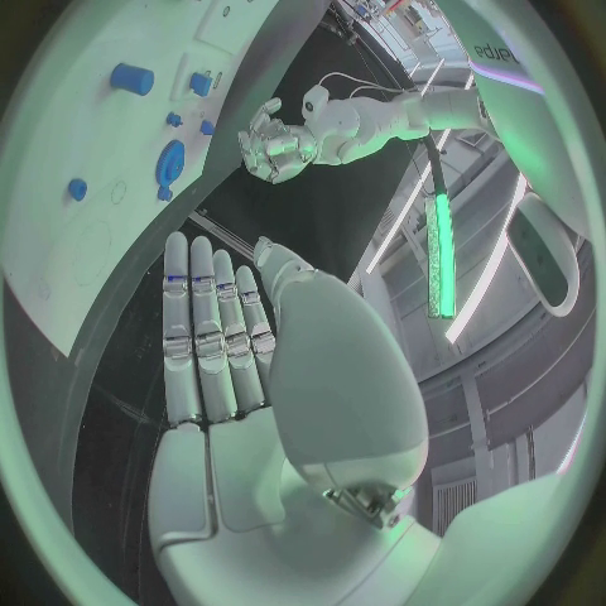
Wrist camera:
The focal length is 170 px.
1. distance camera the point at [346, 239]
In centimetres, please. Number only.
141.2
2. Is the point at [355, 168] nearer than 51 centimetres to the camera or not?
No.
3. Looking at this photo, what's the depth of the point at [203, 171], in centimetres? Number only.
35.0
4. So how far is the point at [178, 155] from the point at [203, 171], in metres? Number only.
0.203
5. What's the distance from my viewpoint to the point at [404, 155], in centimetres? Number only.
104.4
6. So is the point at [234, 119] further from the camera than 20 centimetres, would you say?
Yes.
